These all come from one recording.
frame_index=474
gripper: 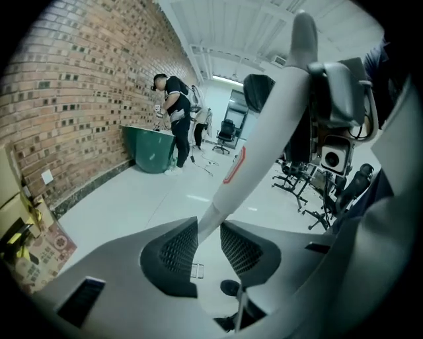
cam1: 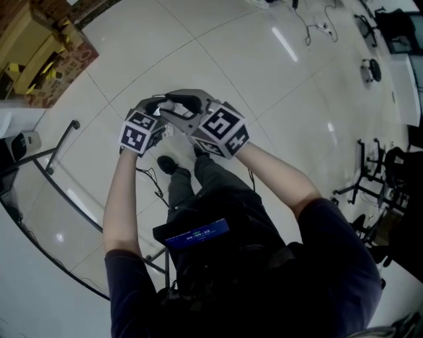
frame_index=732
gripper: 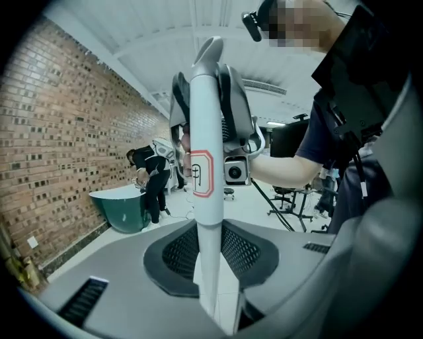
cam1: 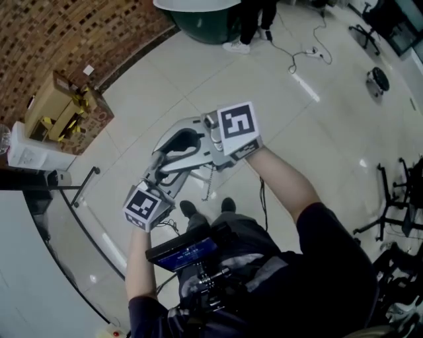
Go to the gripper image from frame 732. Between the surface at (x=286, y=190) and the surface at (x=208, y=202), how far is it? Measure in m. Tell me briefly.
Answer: Around 2.37 m, point to point.
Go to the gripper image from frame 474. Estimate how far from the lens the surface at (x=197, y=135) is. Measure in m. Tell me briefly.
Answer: About 3.11 m.
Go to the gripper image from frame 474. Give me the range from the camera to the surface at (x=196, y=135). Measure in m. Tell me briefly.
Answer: I'd say 3.11 m.
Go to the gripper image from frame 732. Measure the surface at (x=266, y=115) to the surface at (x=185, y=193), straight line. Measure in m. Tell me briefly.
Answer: I'd say 3.97 m.
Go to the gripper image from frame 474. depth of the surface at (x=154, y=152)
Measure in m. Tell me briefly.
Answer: That's 1.09 m.
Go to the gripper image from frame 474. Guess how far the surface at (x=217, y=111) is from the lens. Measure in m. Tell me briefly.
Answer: It's roughly 3.77 m from the lens.
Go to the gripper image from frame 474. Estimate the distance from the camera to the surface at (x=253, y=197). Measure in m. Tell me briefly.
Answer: Roughly 1.40 m from the viewpoint.
